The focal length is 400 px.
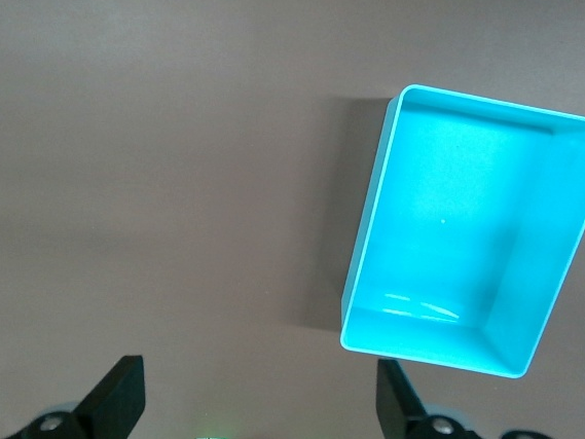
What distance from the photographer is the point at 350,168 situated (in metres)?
0.534

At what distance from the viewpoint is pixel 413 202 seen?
1.783 ft

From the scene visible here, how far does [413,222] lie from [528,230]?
0.148m

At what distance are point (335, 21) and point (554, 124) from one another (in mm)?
289

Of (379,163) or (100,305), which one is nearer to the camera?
(379,163)

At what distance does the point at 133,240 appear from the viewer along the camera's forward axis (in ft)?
1.861

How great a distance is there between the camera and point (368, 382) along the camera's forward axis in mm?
621

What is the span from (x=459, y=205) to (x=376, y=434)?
39.8cm

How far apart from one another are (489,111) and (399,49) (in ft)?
0.435

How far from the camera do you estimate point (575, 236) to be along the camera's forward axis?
0.440m

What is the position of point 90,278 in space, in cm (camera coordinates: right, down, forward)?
(-29.9, 8.7, 58.4)

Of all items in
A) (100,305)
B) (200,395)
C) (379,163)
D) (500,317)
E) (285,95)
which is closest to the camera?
(379,163)

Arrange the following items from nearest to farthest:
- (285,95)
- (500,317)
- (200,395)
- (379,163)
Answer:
(379,163), (285,95), (500,317), (200,395)

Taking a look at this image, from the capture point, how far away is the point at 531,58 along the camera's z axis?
0.492 m

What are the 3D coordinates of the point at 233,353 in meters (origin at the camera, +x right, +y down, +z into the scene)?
(-0.091, 0.207, 0.613)

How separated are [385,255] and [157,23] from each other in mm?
426

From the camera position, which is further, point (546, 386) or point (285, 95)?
point (546, 386)

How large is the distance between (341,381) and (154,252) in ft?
1.146

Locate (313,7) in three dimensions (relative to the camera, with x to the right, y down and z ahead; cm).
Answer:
(2.5, -25.7, 48.3)

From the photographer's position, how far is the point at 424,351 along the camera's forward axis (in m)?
0.504

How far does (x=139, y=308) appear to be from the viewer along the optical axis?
1.957 ft

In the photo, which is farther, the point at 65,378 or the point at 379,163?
the point at 65,378

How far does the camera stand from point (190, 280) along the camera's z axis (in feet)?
1.910
